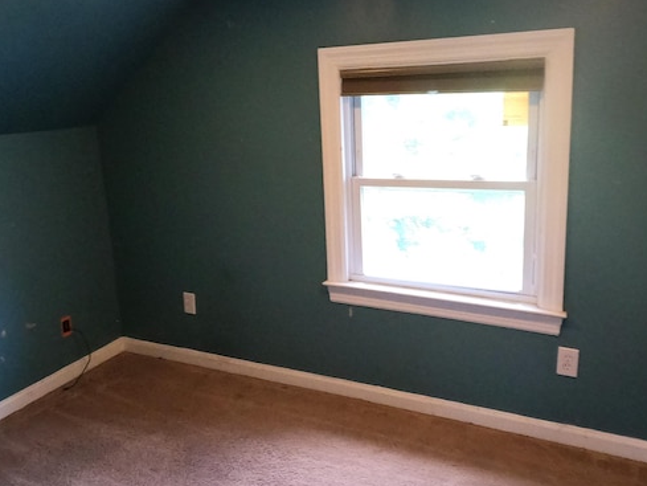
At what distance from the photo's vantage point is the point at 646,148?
200cm

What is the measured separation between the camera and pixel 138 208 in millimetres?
3057

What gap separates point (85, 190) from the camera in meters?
3.02

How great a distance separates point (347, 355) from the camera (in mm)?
2740

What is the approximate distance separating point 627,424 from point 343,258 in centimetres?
128

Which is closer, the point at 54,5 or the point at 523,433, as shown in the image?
the point at 54,5

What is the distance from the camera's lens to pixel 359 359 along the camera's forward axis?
272 cm

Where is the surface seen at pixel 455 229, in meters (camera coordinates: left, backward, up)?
(-0.56, -2.44, 0.06)

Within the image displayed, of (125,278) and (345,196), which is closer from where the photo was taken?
(345,196)

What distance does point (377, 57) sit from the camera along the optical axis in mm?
2298

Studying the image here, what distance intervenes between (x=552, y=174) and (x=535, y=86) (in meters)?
0.32

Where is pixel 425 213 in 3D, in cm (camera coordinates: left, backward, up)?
(-44, -249, 13)

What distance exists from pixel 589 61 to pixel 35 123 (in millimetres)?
2378

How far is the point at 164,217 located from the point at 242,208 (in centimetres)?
50

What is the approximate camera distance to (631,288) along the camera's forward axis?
214 centimetres

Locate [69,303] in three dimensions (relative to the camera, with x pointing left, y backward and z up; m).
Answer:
(1.34, -3.00, -0.32)

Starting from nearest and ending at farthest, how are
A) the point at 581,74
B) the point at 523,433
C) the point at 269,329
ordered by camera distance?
the point at 581,74
the point at 523,433
the point at 269,329

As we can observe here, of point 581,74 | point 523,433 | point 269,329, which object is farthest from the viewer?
point 269,329

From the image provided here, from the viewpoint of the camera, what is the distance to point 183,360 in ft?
10.4

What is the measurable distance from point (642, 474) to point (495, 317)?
747 mm

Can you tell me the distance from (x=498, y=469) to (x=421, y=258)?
2.87ft

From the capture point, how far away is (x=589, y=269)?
2186 mm

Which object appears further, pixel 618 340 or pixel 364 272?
pixel 364 272
